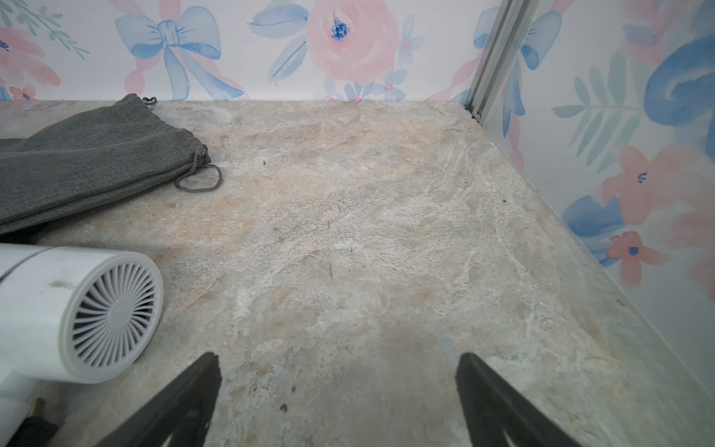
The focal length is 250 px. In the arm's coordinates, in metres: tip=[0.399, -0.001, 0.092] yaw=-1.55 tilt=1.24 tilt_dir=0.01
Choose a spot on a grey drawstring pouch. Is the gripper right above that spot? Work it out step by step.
Grey drawstring pouch: pixel (85, 159)
Going straight down, the gripper lands at: (338, 413)
Error right in the picture ≈ -0.270 m
Error up in the picture ≈ 0.198 m
Picture right, in the arm's axes = (cos(yaw), sin(yaw)) = (cos(-1.55), sin(-1.55)) = (0.021, -1.000)
Picture up, in the arm's axes = (-sin(yaw), cos(yaw)) = (1.000, 0.021)
Move = error right × picture right + error up × picture up = -0.270 × (0.021, -1.000) + 0.198 × (1.000, 0.021) = (0.192, 0.274) m
Goal = tip + move = (0.399, -0.001) + (0.192, 0.274) = (0.591, 0.273) m
Length of the move = √(0.192² + 0.274²) = 0.335 m
Lined up (within 0.02 m)? 0.335 ≥ 0.02, so no
